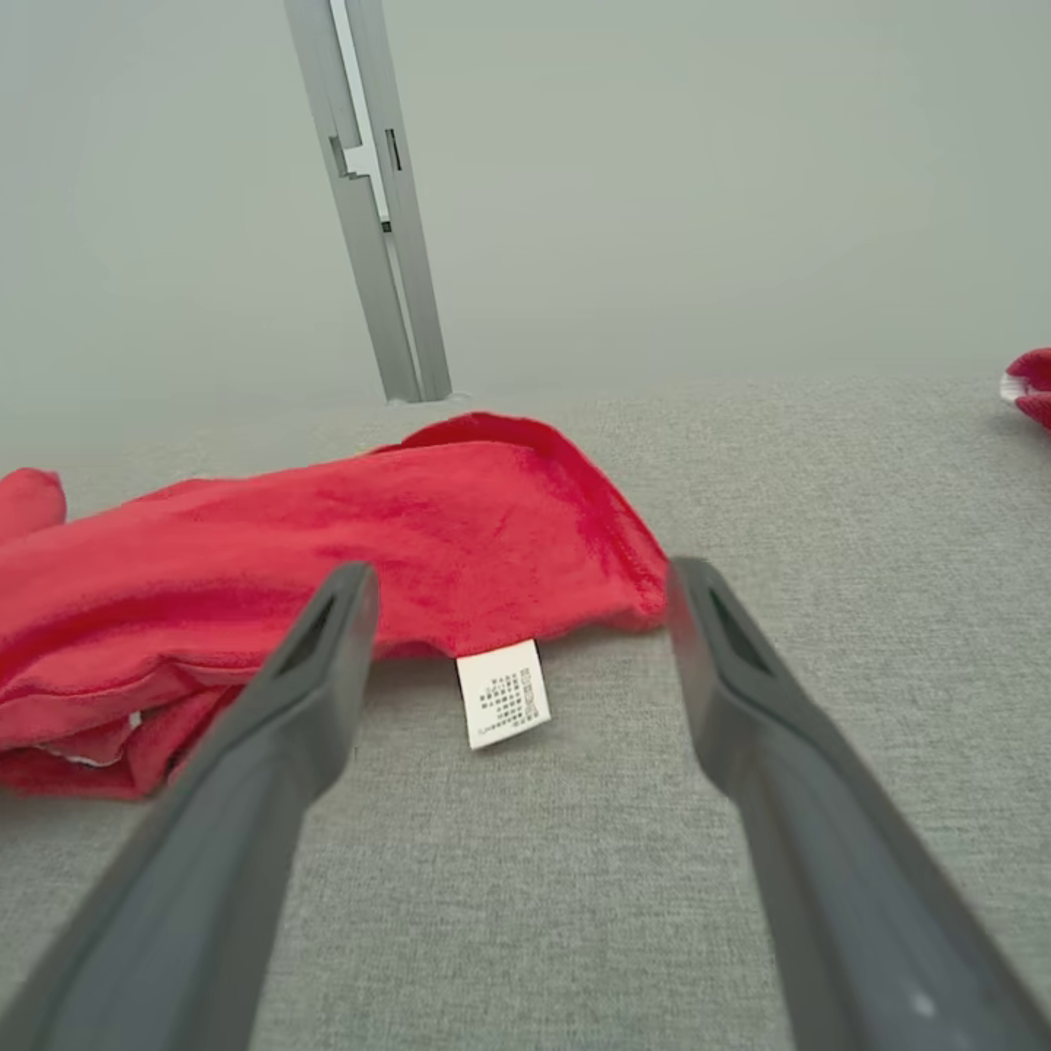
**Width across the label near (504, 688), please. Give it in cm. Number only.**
2.6

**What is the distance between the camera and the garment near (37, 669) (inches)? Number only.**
8.1

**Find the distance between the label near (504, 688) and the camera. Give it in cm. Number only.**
22.7

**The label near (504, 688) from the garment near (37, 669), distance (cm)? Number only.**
13.7

